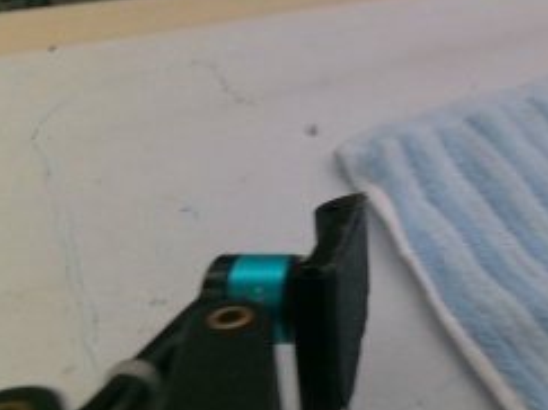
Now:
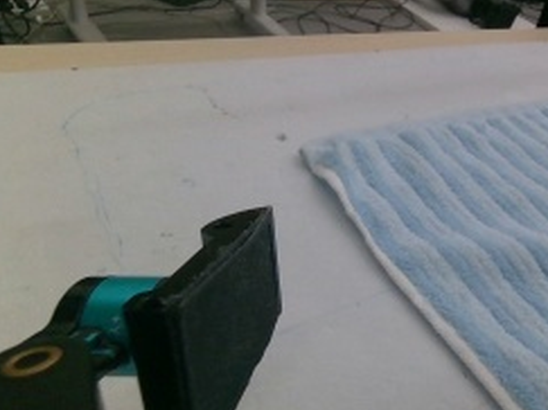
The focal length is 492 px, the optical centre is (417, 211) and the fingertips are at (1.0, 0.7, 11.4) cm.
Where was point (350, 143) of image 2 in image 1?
[402, 138]
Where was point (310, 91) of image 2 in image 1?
[348, 57]
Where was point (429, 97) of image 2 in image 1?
[502, 57]
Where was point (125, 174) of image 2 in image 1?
[107, 206]
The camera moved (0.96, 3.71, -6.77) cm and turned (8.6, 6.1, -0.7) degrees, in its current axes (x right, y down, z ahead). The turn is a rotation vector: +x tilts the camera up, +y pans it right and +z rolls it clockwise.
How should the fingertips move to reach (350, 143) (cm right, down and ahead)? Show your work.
In image 1: (402, 138)
Lens distortion: small
With the camera's turn undone = (402, 138) rotated by (-8.6, -6.1, 0.7) degrees = (350, 212)
Parallax in y = 212 - 143 = 69 px
Pixels from centre = 212 - 211 = 1 px
Depth = (focal length * move down - pixels from centre * move ahead) / parallax = (492 * 3.71 - 1 * (-6.77)) / 69 = (1825.32 - (-6.77)) / 69 = 1832.09 / 69 = 26.6 cm
Right of the camera = (x - centre x) * depth / focal length = (350 - 417) * 26.6 / 492 = -3.6 cm
Down from the camera = (y - centre y) * depth / focal length = (143 - 211) * 26.6 / 492 = -3.7 cm
Offset = (right, down, depth) - fingertips = (-3.6, -3.7, 26.6) - (1.0, 0.7, 11.4) = (-4.6, -4.4, 15.2) cm
Is that point where the fingertips would close? no
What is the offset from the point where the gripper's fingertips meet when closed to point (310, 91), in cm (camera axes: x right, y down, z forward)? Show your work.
In image 1: (348, 57)
Lens distortion: small
With the camera's turn undone = (348, 57) rotated by (-8.6, -6.1, 0.7) degrees = (298, 132)
Parallax in y = 132 - 91 = 41 px
Pixels from centre = 132 - 211 = -79 px
Depth = (focal length * move down - pixels from centre * move ahead) / parallax = (492 * 3.71 - (-79) * (-6.77)) / 41 = (1825.32 - 534.83) / 41 = 1290.49 / 41 = 31.5 cm
Right of the camera = (x - centre x) * depth / focal length = (310 - 417) * 31.5 / 492 = -6.9 cm
Down from the camera = (y - centre y) * depth / focal length = (91 - 211) * 31.5 / 492 = -7.7 cm
Offset = (right, down, depth) - fingertips = (-6.9, -7.7, 31.5) - (1.0, 0.7, 11.4) = (-7.9, -8.4, 20.1) cm
Is that point where the fingertips would close? no
